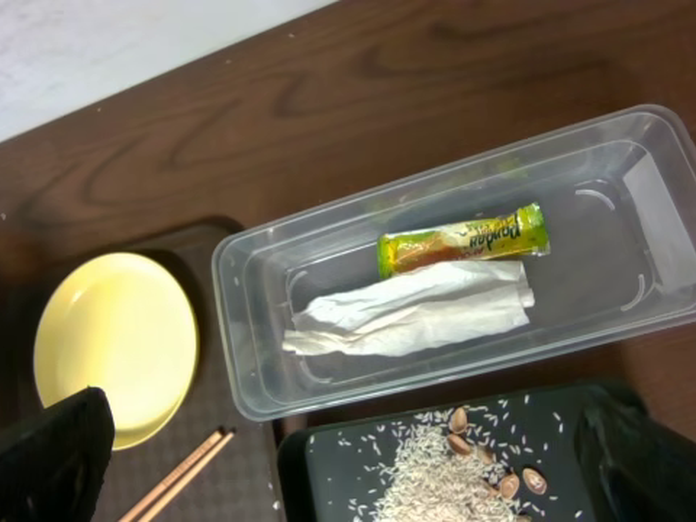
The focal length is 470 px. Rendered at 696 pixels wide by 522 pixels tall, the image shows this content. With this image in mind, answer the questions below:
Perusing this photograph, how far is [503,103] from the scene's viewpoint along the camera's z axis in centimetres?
41.0

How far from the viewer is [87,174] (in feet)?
1.685

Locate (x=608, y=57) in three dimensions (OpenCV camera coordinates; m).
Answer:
(0.217, -0.170, 0.394)

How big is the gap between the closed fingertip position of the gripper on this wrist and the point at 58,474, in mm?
50

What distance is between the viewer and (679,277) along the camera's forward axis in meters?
0.331

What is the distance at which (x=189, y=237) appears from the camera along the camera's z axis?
1.526 ft

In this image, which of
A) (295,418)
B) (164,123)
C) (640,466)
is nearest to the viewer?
(640,466)

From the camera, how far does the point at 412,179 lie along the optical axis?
34.6cm

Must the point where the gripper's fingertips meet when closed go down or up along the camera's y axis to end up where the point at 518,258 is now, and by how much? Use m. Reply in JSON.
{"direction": "up", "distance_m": 0.036}

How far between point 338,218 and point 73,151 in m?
0.354

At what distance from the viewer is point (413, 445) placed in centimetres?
37.9

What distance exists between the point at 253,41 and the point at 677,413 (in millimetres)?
499

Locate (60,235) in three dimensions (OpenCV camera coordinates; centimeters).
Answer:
(-31.9, -2.8, 51.1)

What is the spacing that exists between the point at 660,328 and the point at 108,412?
0.362m

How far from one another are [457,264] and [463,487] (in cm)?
17.3

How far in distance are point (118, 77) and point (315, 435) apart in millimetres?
425

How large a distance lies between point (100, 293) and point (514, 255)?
40.3 cm

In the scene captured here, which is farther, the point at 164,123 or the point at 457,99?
the point at 164,123

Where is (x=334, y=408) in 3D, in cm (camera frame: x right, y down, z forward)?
(-1.2, 12.6, 40.4)

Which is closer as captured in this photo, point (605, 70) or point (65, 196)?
point (605, 70)

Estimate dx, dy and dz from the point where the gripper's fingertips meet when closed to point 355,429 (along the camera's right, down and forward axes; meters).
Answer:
(0.009, 0.107, 0.299)

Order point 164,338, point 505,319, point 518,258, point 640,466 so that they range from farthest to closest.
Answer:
point 164,338 → point 518,258 → point 505,319 → point 640,466

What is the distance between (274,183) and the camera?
1.483 feet

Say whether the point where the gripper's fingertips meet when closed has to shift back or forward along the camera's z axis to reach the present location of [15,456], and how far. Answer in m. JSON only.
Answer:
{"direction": "back", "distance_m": 0.027}

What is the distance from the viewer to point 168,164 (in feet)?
1.600

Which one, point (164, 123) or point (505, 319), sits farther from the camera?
point (164, 123)

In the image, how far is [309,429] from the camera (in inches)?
15.80
